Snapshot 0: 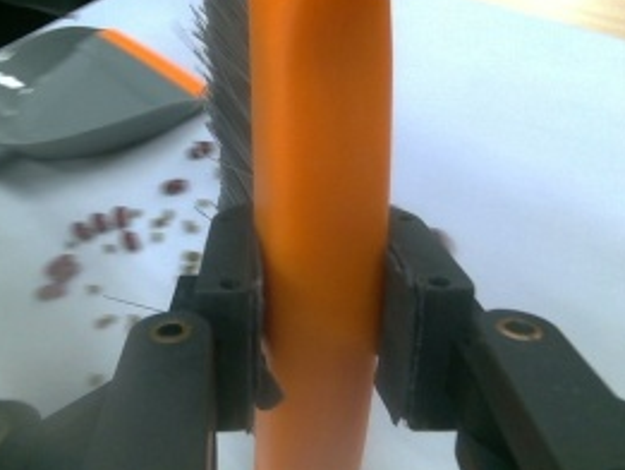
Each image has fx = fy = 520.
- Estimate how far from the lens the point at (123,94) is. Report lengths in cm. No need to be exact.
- 37 centimetres
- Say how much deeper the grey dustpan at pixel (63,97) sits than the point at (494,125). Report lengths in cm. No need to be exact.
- 9 centimetres
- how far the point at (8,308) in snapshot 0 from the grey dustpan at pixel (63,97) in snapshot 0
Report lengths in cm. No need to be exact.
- 19 centimetres
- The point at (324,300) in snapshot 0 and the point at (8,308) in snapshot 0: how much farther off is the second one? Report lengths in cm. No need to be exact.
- 17 centimetres
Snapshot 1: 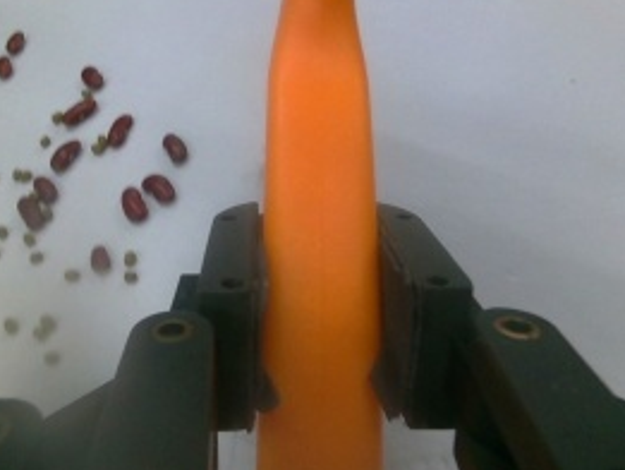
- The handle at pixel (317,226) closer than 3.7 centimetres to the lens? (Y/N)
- N
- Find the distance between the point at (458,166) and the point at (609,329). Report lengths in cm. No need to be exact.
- 7 centimetres
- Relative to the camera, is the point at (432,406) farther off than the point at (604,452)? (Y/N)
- Y
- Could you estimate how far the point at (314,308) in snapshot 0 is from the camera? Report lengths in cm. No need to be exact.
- 9 centimetres
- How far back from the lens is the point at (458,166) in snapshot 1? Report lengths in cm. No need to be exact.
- 20 centimetres
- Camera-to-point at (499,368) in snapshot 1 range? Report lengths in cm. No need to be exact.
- 6 centimetres
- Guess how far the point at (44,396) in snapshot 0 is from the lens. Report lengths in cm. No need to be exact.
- 23 centimetres
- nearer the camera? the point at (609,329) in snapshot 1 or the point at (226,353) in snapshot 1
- The point at (226,353) in snapshot 1
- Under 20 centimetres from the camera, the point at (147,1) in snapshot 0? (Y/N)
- N
